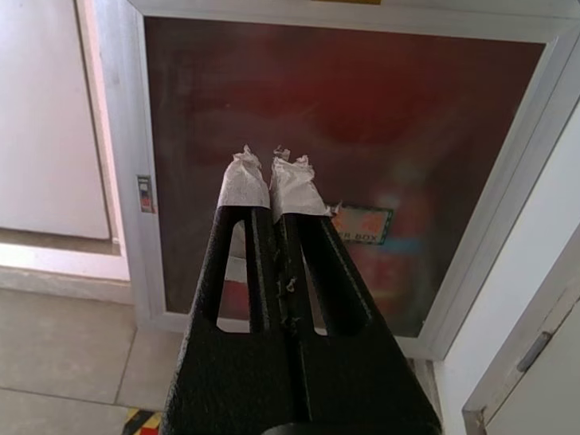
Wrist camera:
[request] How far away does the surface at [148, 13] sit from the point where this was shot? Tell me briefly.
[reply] Somewhere near 0.70 m.
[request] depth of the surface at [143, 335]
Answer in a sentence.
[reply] The surface at [143, 335] sits about 1.35 m away.
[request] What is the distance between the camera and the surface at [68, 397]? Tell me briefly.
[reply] Close to 1.21 m.
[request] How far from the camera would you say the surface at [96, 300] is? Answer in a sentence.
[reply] It's about 1.42 m away.
